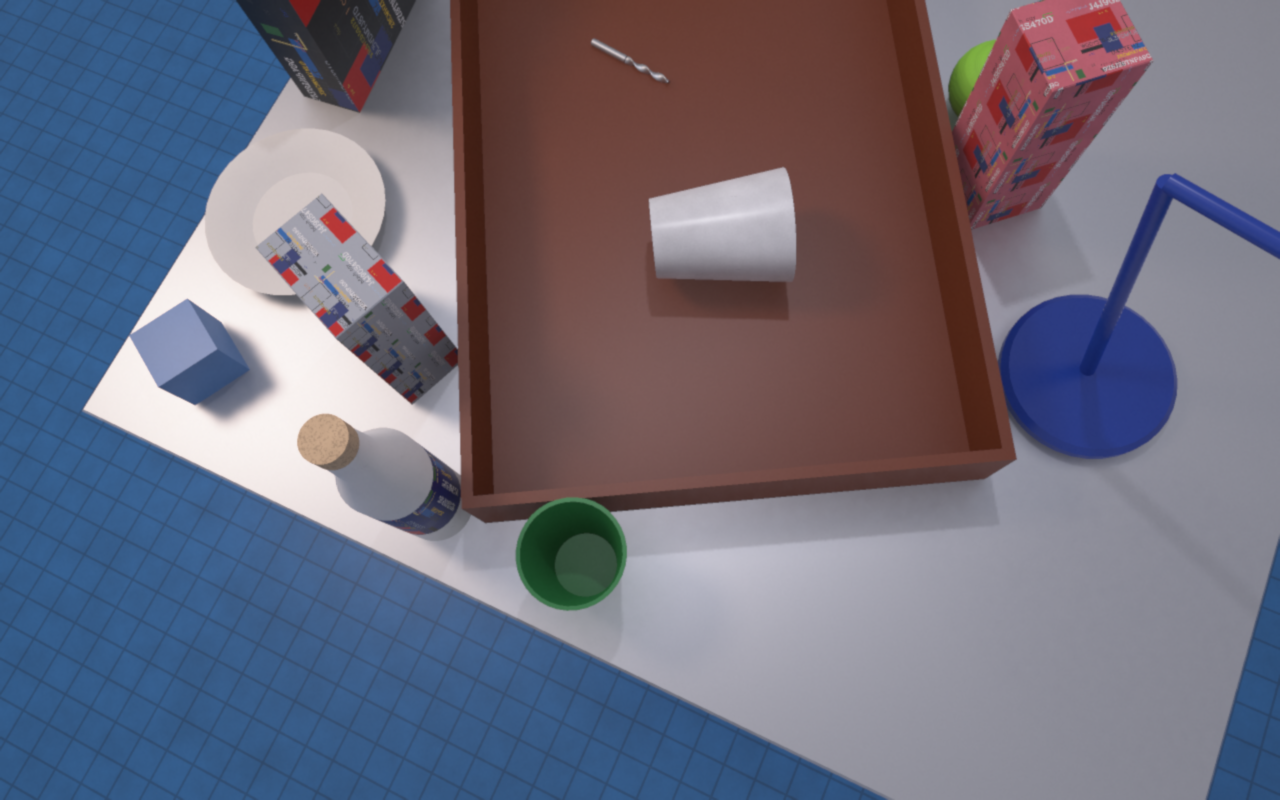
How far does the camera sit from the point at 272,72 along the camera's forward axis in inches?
72.14

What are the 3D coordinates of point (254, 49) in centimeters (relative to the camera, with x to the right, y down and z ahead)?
(-79.6, -72.4, 185.1)

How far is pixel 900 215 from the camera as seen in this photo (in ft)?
2.532

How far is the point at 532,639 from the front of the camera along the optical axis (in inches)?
58.64

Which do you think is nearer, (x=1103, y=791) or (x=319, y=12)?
(x=1103, y=791)

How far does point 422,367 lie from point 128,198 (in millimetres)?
1397

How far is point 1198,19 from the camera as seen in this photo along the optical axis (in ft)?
2.652

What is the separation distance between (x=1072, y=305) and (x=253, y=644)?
1370 millimetres

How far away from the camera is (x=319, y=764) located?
4.782 ft

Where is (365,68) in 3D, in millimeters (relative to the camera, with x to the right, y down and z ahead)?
(-252, -305, 823)

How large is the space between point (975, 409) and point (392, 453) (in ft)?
1.421

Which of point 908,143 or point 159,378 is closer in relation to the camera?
point 159,378

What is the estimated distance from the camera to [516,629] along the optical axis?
149.6 centimetres

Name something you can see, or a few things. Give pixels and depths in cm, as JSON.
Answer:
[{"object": "block", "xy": [189, 352], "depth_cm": 72.3}, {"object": "plate", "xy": [282, 192], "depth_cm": 81.7}]

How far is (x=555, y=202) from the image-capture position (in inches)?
31.37

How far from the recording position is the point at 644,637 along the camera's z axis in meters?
0.692

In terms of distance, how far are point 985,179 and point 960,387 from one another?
16.4 centimetres

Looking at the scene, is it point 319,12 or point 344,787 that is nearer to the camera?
point 319,12
